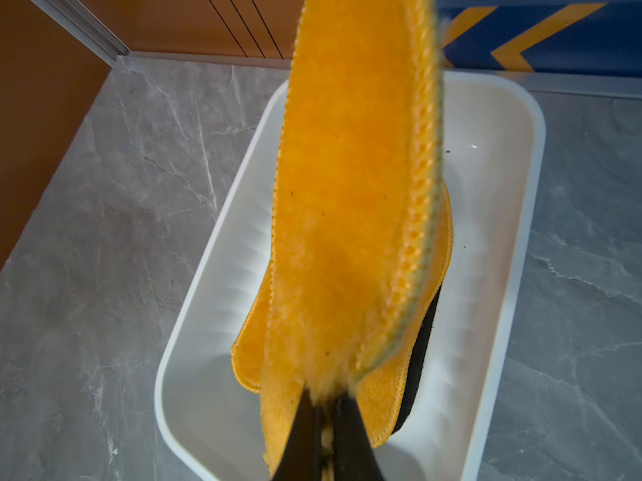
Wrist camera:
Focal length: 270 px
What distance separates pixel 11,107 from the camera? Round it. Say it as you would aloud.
Forty-seven centimetres
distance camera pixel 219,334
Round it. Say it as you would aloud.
Twenty-nine centimetres
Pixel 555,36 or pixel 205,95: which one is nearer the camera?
Pixel 555,36
